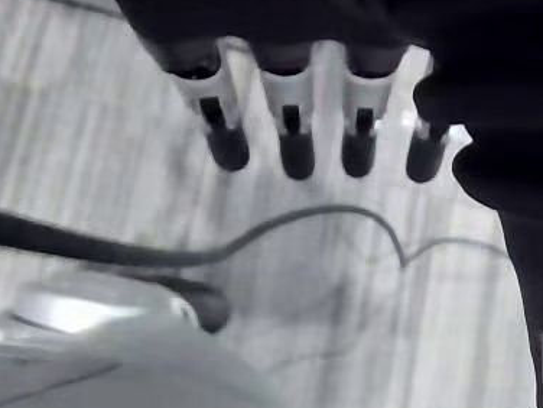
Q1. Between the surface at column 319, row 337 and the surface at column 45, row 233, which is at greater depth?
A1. The surface at column 319, row 337

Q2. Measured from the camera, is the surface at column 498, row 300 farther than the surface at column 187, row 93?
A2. Yes

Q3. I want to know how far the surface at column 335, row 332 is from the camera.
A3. Around 64.4 centimeters

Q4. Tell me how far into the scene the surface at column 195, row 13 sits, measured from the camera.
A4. Around 9.7 centimeters

